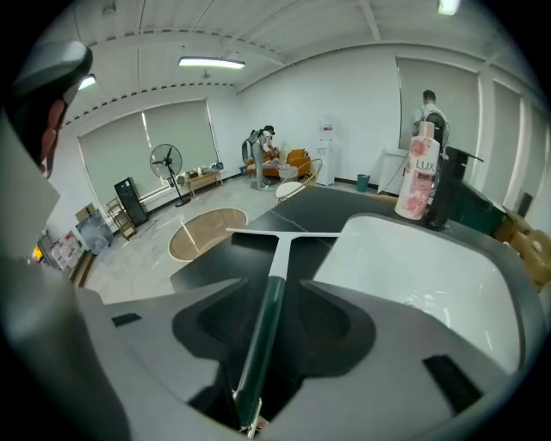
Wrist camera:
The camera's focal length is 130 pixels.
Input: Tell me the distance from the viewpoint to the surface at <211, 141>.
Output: 10.5ft
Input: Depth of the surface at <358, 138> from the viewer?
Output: 6.5ft
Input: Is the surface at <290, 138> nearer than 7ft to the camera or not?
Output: no
